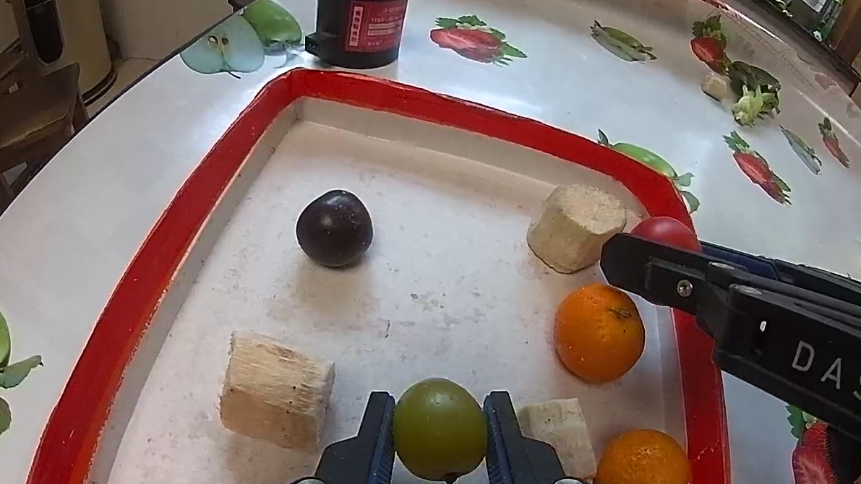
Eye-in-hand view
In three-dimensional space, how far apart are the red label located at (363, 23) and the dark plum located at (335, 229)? ~6.2 in.
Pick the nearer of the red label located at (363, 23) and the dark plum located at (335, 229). The dark plum.
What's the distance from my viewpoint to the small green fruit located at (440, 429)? ~4.2 in.
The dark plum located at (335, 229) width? ~1.1 in.
